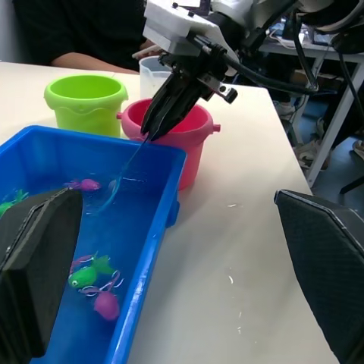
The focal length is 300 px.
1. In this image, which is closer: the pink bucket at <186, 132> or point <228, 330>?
point <228, 330>
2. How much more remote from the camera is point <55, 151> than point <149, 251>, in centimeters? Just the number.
14.4
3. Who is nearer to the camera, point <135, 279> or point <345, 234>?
point <345, 234>
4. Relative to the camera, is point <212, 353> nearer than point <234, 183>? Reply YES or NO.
YES
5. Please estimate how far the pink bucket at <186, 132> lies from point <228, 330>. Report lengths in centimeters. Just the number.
20.2
